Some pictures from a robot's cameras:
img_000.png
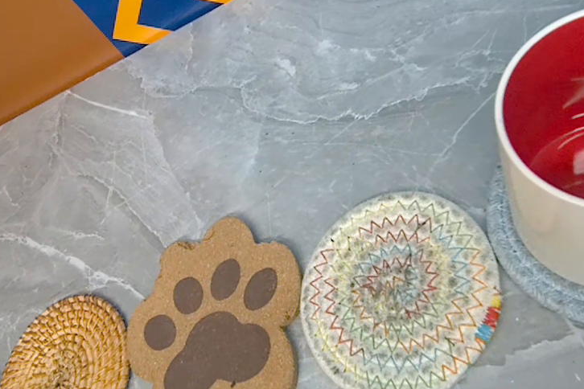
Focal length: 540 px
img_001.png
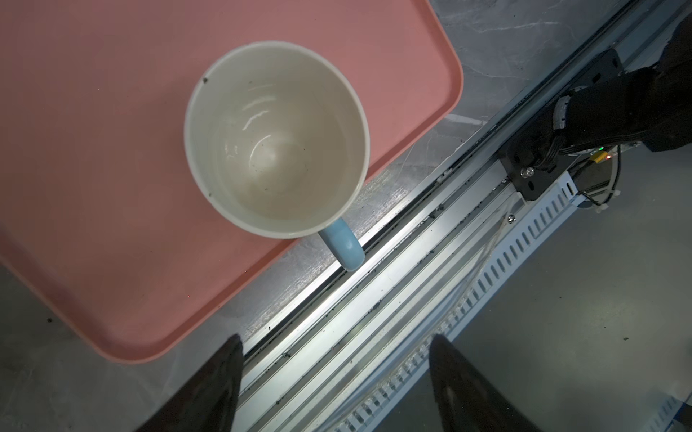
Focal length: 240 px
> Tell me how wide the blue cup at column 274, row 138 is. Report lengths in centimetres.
8.1
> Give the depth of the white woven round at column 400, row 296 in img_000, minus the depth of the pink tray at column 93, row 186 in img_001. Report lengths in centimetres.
9.8
